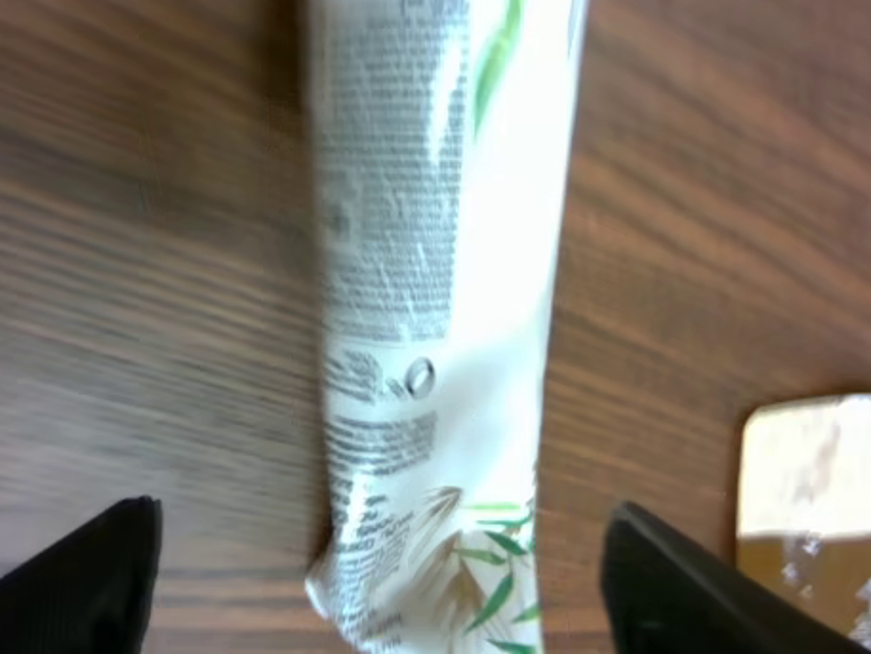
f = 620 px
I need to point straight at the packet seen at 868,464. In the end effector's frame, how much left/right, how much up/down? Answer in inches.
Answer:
6 in right; 2 in down
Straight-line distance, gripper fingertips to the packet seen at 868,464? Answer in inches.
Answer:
7 in
